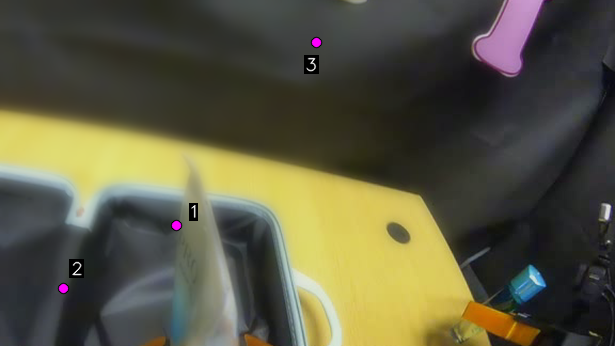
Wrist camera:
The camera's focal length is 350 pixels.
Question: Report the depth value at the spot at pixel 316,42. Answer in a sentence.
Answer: That's 48.1 cm.

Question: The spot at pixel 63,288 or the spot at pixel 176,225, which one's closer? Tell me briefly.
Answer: the spot at pixel 63,288

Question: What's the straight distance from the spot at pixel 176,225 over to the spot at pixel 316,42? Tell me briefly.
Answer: Close to 36.1 cm.

